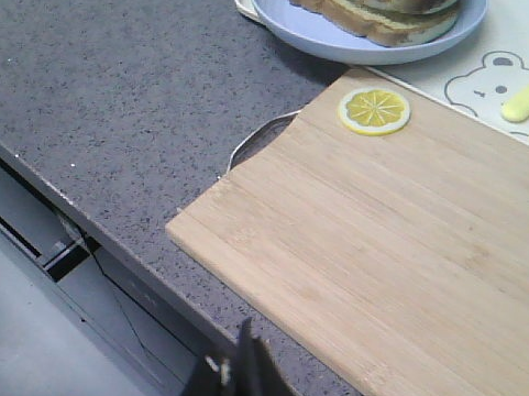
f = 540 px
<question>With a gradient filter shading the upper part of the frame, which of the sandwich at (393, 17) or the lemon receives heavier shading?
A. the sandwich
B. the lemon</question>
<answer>A</answer>
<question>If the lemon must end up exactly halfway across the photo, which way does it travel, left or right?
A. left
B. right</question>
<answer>A</answer>
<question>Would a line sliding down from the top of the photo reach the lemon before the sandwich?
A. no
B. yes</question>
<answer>A</answer>
